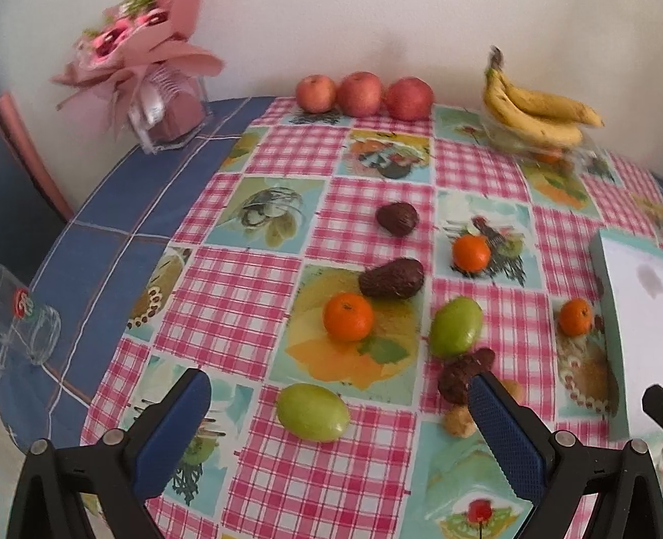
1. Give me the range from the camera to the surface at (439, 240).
0.304 m.
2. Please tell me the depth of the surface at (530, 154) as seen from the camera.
0.366 m.
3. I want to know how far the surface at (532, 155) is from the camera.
0.368 m.
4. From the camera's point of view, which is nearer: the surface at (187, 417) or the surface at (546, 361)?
The surface at (187, 417).
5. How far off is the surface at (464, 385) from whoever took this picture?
0.194 m.
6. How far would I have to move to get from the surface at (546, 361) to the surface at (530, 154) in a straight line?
0.311 m.
